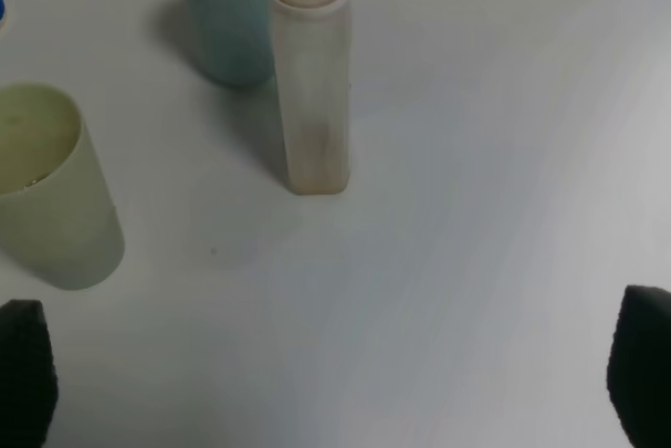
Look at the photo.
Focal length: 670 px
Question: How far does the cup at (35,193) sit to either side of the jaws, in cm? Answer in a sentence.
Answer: The left-right offset of the cup at (35,193) with respect to the end effector is 11.9 cm left.

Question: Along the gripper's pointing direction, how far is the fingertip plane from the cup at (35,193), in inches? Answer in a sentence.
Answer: The remaining forward travel before the fingers are even with the cup at (35,193) is 6.8 in.

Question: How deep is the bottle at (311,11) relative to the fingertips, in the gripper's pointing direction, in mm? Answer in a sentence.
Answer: In the pointing direction, the distance still to close between the jaws and the bottle at (311,11) is 215 mm.

